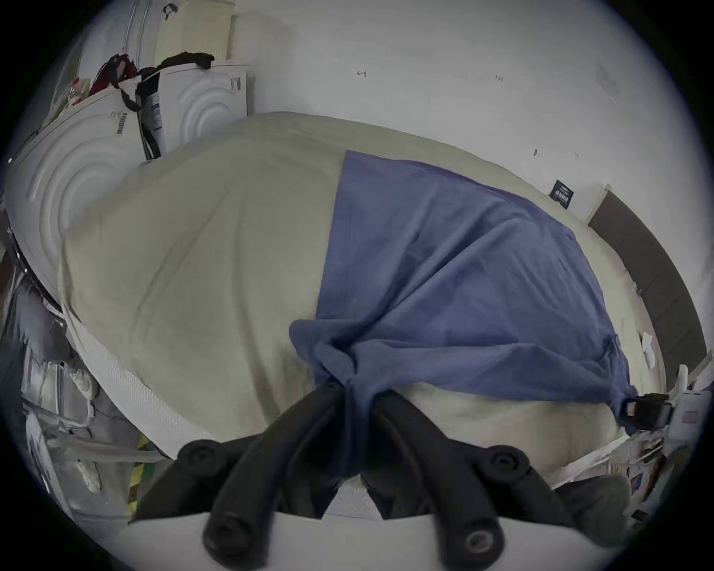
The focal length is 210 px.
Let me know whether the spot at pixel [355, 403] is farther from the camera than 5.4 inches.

No.

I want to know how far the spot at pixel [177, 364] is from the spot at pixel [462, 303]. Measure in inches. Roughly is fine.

9

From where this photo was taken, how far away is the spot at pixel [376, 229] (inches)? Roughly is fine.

9

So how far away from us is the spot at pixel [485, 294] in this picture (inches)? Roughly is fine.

7

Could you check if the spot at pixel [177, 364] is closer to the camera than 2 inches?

No.

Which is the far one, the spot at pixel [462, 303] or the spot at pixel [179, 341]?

spot at pixel [462, 303]

